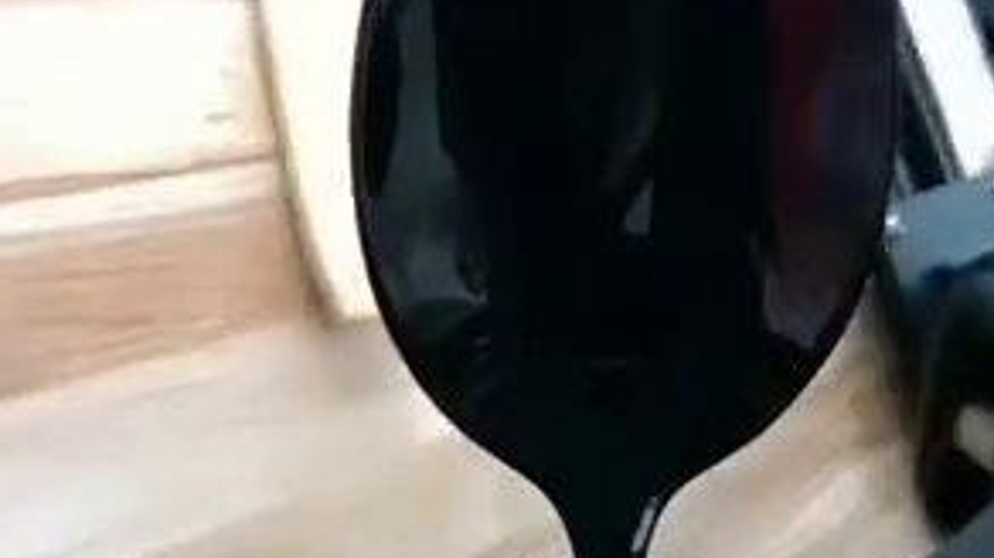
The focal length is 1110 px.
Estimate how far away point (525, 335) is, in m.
0.098
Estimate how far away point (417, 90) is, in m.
0.093
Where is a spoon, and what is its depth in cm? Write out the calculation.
Position in the image: (628, 90)
Edge pixels: (362, 222), (879, 222)
Size in pixels = 879 - 362 = 517 px
Real size ≈ 4.5 cm
Distance = focal length · real size / size in pixels = 1110 · 4.5 / 517 = 9.7 cm
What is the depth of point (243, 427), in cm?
28.2
